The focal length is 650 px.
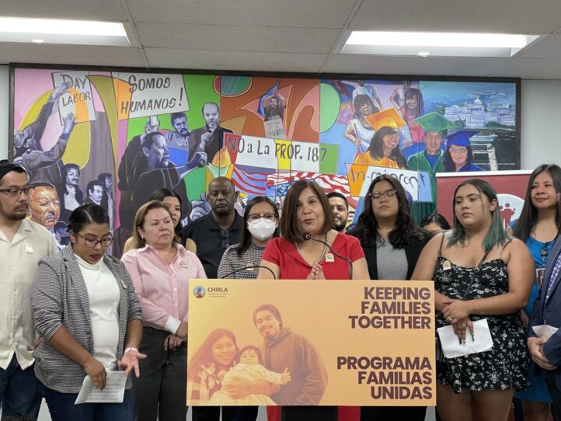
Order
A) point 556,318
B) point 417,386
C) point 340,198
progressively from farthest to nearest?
point 340,198 → point 556,318 → point 417,386

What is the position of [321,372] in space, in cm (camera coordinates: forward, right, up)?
(224, 14, -56)

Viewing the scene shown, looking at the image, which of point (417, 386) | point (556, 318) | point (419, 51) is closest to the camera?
point (417, 386)

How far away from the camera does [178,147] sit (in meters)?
6.01

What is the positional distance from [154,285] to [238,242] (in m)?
0.76

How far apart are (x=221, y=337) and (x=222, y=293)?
0.15 m

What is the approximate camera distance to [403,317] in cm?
229

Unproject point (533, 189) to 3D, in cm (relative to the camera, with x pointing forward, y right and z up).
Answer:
(368, 144, 12)

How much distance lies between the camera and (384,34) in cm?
531

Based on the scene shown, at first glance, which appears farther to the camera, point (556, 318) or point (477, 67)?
point (477, 67)

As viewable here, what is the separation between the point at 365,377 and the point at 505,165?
456 cm

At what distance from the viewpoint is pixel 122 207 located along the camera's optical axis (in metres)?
5.92

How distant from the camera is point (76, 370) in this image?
9.50 feet

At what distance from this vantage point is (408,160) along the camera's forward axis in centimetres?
619

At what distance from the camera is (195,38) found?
17.2 ft

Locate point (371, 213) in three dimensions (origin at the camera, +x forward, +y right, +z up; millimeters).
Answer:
(3790, 531, -21)

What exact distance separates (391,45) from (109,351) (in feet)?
12.0

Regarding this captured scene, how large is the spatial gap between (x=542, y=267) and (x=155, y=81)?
3914 mm

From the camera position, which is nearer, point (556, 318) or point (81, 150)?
point (556, 318)

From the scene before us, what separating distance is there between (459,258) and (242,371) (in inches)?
53.8

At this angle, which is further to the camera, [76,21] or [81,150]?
[81,150]

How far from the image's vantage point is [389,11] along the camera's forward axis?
468 cm

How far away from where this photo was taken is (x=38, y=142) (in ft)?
19.2
